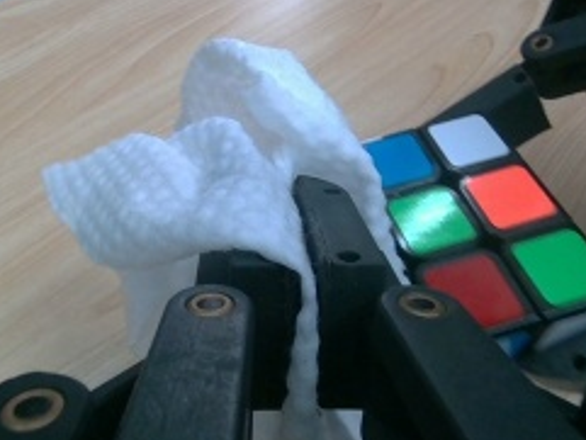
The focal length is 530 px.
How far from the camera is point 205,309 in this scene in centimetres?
7.1

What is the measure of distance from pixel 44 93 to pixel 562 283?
0.870 ft

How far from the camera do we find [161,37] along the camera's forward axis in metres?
0.306

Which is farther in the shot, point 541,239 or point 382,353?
point 541,239

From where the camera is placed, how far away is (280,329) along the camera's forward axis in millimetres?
80

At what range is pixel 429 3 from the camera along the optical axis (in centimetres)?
32.7

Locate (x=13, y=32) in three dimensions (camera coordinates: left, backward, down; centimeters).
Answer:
(17.5, -31.0, -11.8)

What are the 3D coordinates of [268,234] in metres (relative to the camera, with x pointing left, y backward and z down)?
(0.004, -0.082, 0.002)

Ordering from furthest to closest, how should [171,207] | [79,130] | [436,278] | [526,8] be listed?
[526,8] > [79,130] > [436,278] > [171,207]

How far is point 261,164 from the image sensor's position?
0.299 feet

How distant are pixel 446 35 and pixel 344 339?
272 millimetres

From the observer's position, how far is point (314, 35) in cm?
30.7

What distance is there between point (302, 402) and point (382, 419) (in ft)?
0.040

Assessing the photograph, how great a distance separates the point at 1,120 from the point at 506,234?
0.253m

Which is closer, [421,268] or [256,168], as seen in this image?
[256,168]

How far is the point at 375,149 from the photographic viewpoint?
132 mm

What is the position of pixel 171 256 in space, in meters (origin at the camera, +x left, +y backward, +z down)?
(0.022, -0.093, 0.007)

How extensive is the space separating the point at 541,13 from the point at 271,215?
0.303 meters

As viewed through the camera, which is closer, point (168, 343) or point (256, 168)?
point (168, 343)

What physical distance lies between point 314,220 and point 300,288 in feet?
0.040

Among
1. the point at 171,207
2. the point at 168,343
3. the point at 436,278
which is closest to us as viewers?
the point at 168,343

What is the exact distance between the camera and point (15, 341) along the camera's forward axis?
0.628 feet

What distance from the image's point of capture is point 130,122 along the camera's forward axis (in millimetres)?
263
